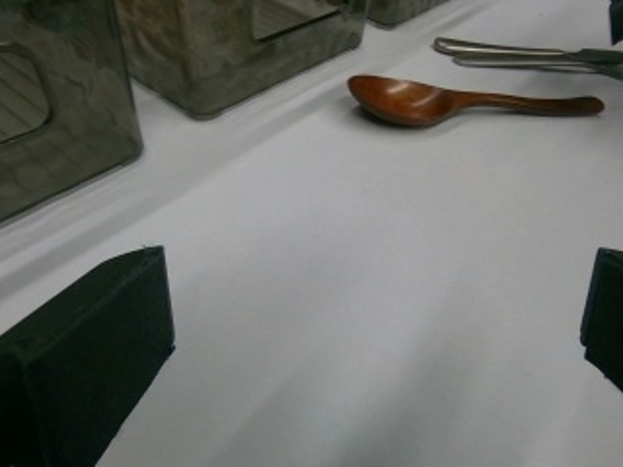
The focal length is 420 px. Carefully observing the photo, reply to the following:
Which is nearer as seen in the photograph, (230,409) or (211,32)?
(230,409)

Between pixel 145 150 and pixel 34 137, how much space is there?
52 mm

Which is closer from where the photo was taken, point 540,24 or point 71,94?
point 71,94

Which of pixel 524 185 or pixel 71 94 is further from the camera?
pixel 524 185

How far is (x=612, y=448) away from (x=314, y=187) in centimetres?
15.0

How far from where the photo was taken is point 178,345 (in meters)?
0.143

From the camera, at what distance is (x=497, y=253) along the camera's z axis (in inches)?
7.23

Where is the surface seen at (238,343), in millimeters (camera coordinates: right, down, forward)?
(-25, 37, 145)

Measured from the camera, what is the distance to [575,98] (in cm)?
27.0

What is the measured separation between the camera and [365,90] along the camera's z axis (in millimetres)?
229

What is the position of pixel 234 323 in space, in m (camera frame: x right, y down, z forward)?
(-0.027, 0.032, 0.150)

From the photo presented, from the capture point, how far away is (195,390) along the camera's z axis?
5.27 inches

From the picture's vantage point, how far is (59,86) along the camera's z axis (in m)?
0.154

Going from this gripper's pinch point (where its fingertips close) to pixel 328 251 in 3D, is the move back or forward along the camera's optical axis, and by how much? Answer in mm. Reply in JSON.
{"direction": "forward", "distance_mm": 62}

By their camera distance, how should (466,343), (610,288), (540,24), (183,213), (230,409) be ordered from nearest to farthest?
(610,288), (230,409), (466,343), (183,213), (540,24)

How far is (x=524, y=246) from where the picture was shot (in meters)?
0.188

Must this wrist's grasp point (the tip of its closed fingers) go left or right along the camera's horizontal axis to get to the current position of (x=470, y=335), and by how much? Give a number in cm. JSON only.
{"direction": "right", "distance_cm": 4.3}

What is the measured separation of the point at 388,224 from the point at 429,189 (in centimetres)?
3.5

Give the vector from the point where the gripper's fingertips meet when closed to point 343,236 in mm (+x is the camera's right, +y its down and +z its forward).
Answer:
(-3, -6, 69)

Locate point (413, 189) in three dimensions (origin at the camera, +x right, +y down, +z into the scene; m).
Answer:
(0.050, -0.022, 0.205)

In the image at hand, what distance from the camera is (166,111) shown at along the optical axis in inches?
8.89

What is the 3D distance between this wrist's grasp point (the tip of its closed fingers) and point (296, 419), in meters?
0.057

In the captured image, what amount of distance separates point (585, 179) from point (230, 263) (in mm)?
198

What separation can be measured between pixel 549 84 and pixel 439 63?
0.273 ft

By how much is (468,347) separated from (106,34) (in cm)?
17.5

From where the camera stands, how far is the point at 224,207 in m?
0.185

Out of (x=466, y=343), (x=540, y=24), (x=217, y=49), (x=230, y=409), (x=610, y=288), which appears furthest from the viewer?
(x=540, y=24)
